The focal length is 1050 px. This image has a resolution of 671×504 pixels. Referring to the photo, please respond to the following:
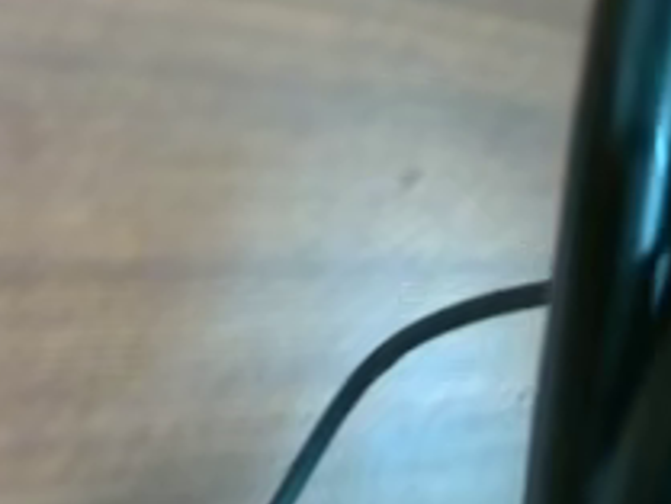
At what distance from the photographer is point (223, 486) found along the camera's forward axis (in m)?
0.332

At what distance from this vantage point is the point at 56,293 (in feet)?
1.017

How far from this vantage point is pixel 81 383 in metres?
0.312

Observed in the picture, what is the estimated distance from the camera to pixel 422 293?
0.374m

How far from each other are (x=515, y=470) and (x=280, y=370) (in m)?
0.107

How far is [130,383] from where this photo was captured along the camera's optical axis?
12.56 inches

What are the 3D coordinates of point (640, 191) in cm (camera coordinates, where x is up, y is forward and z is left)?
(0.4, 6.6, -2.0)

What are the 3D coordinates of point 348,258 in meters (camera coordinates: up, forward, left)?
(-0.002, 0.359, -0.006)

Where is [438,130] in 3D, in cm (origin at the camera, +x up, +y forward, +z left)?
(4.5, 38.1, -3.8)

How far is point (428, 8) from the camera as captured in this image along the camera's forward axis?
1.252 ft

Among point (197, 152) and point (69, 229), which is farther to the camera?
point (197, 152)

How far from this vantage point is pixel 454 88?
1.267 feet

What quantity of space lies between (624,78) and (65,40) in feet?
0.882

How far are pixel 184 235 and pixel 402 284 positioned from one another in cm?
8.1

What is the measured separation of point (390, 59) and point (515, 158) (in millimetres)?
66

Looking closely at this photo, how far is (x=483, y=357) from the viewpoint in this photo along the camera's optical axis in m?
0.386

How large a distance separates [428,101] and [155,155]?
0.104 metres

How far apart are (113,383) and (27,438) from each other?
0.027 m

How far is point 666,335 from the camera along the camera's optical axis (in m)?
0.065

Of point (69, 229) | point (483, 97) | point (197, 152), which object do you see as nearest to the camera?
point (69, 229)

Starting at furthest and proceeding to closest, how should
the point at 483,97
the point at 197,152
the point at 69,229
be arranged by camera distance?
1. the point at 483,97
2. the point at 197,152
3. the point at 69,229

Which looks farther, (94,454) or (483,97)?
(483,97)
